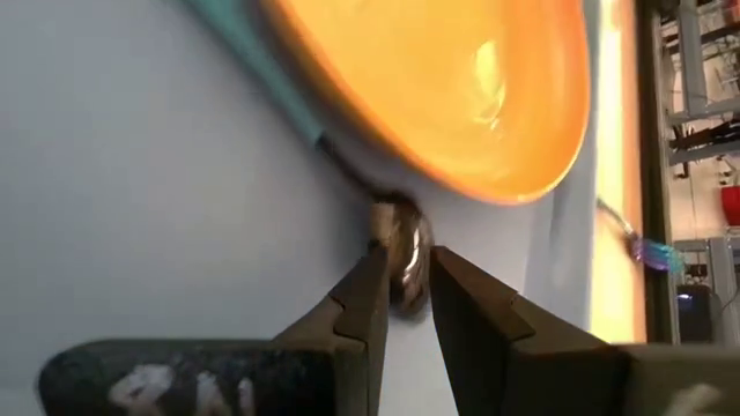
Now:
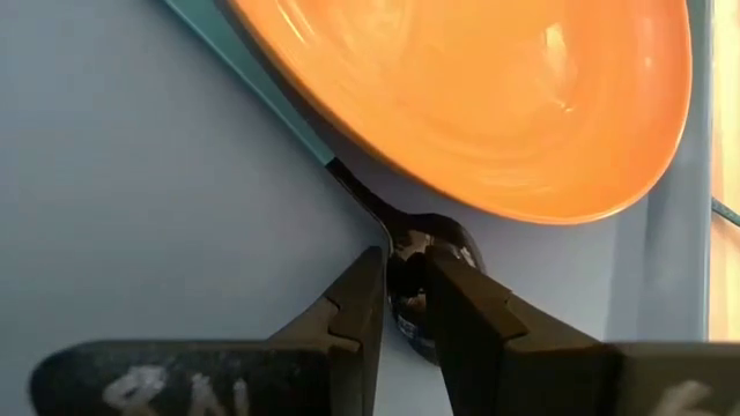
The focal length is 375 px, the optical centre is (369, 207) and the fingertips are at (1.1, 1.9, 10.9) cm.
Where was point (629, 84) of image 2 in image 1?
[547, 101]
